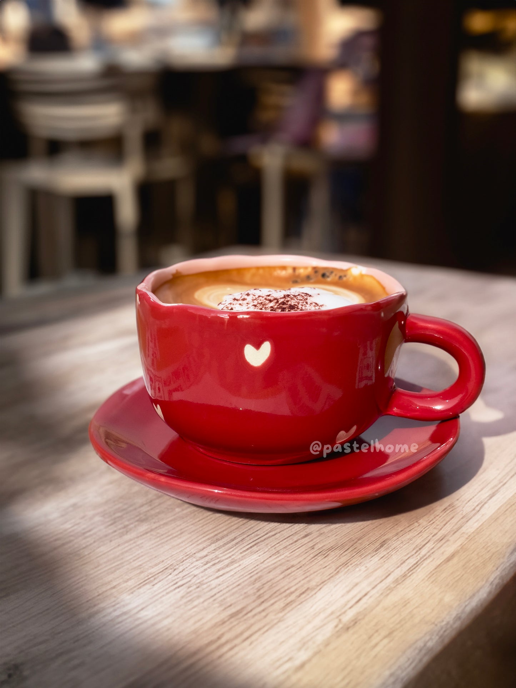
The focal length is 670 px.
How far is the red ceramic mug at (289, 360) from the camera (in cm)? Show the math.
Edges: (144, 382), (477, 342)
True size ≈ 18.0 cm
Apparent size = √((477 - 144)² + (382 - 342)²) = 335 px
Depth = focal length × true size / apparent size = 670 × 18.0 / 335 = 36.0 cm
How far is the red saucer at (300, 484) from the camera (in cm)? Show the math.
Edges: (91, 419), (440, 461)
True size ≈ 19.4 cm
Apparent size = √((440 - 91)² + (461 - 419)²) = 352 px
Depth = focal length × true size / apparent size = 670 × 19.4 / 352 = 36.9 cm
